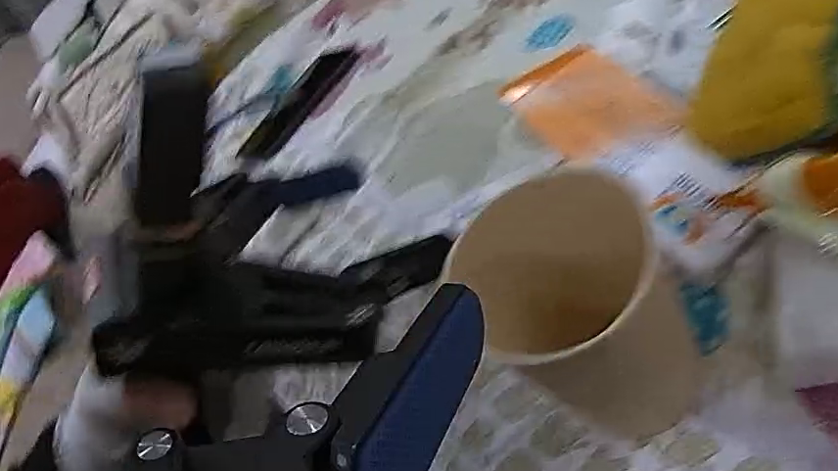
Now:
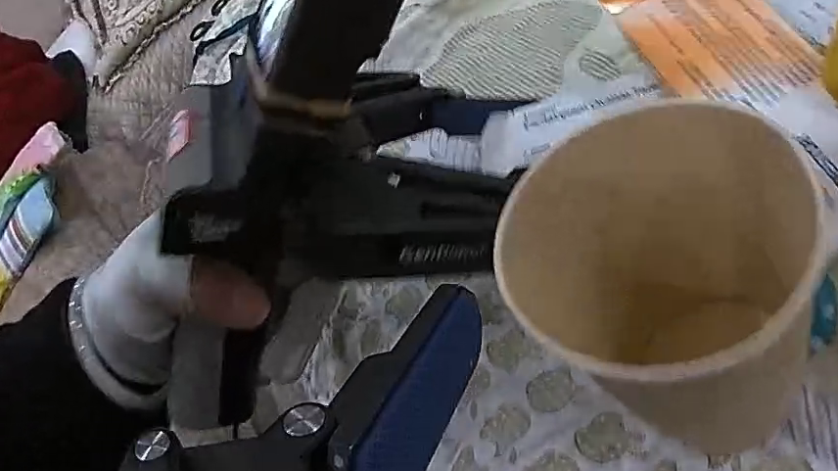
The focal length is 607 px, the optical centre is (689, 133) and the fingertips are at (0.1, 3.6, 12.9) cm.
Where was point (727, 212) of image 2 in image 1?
[593, 257]
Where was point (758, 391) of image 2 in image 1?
[657, 385]
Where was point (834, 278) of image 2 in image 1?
[723, 289]
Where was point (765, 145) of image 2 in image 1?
[615, 203]
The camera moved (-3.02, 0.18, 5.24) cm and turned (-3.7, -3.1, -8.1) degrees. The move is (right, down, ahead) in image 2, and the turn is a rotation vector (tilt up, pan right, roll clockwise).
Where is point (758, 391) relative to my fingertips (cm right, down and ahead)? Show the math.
Match in image 1: (657, 385)
Lens distortion: too large to triangulate
Depth by eye ≈ 12.1 cm
Right of the camera ≈ 1.5 cm
Down from the camera ≈ 5.5 cm
From the fingertips = (right, down, depth) − fingertips = (1.5, 5.5, 12.1) − (0.1, 3.6, 12.9) = (1.4, 1.9, -0.8) cm
Between the fingers? maybe
